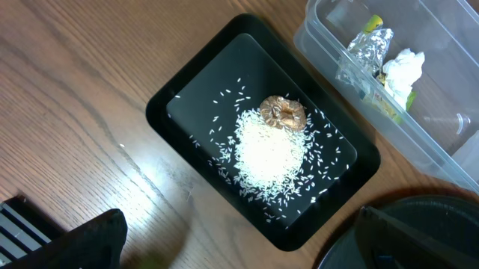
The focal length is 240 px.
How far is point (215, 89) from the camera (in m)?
0.332
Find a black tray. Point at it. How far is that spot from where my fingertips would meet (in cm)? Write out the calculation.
Where the fingertips would meet: pixel (238, 220), depth: about 9.5 cm
Black tray: pixel (245, 54), depth: about 33.1 cm
Ahead = object depth - fingertip depth = 33.1 - 9.5 = 23.6 cm
Right of the fingertips: about 0.6 cm
Down from the fingertips: about -14.3 cm
Total distance = sqrt(ahead^2 + right^2 + down^2) = sqrt(23.6^2 + 0.6^2 + (-14.3)^2) = 27.6 cm
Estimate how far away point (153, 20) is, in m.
0.322
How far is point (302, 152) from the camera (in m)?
0.347
